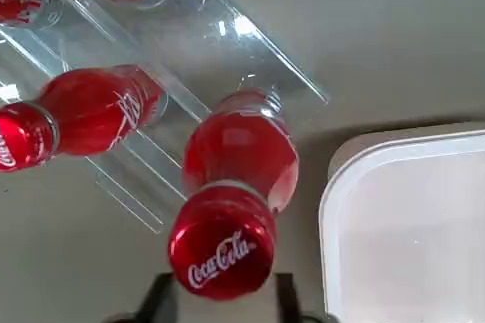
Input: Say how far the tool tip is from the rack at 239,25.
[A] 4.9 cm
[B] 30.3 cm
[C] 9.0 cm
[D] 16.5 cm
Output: B
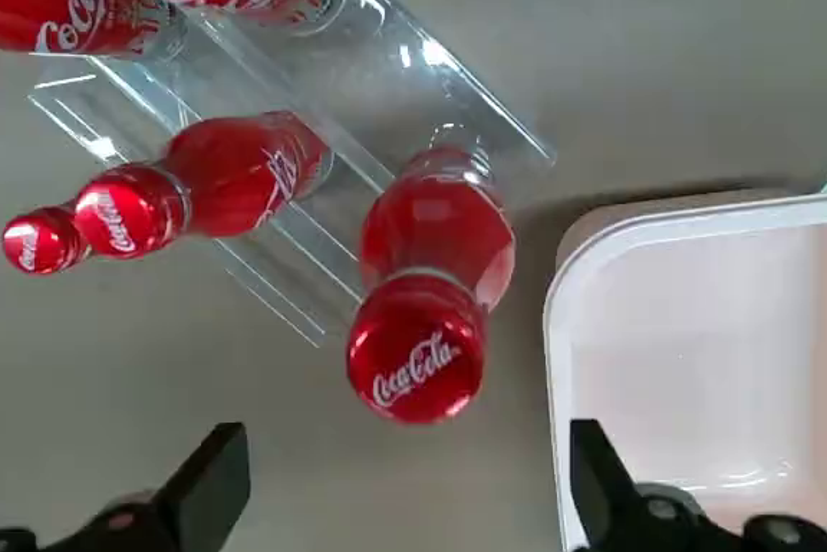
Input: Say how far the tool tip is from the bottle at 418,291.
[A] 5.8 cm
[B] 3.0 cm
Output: A
